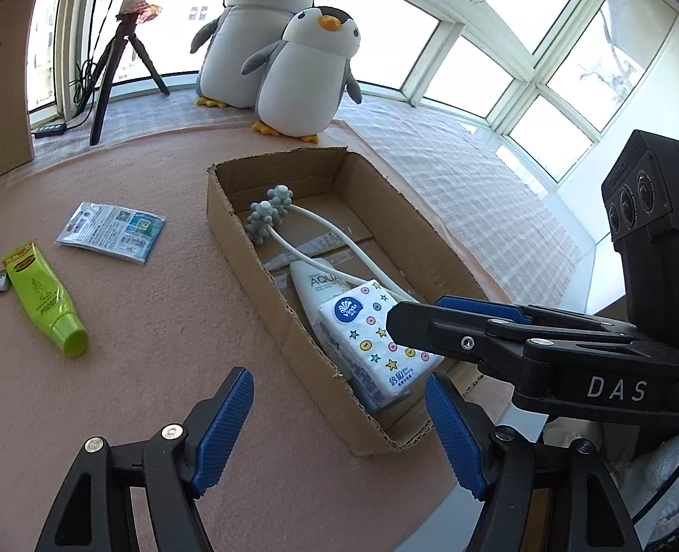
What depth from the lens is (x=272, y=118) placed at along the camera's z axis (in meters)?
0.373

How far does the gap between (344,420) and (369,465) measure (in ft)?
0.180

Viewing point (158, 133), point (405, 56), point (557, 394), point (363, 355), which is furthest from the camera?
point (405, 56)

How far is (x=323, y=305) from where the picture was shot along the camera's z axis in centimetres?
18.7

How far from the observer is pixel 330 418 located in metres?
0.194

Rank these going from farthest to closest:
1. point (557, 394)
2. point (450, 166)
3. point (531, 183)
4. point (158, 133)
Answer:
point (531, 183) > point (450, 166) > point (158, 133) > point (557, 394)

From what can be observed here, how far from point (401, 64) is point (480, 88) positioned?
1.749ft

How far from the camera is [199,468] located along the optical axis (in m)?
0.058

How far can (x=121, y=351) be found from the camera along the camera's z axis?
6.71 inches

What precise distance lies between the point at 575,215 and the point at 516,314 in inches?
55.65

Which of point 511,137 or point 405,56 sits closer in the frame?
point 405,56

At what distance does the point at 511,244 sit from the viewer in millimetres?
491

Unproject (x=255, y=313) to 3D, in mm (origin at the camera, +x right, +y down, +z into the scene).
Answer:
(-68, 30, 231)

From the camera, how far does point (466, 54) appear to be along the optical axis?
2.521 feet

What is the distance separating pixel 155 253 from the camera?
227mm

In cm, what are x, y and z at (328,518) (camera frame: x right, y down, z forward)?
(-0.7, 16.8, 15.5)

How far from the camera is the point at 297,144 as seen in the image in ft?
1.338

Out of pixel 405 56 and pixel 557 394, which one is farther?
pixel 405 56

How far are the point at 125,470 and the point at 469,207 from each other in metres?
0.570

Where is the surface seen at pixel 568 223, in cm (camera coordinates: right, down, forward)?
(87.8, -21.6, 87.5)

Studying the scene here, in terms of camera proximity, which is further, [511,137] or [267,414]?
[511,137]

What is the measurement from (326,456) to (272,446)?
0.130 feet

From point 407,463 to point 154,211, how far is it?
328mm
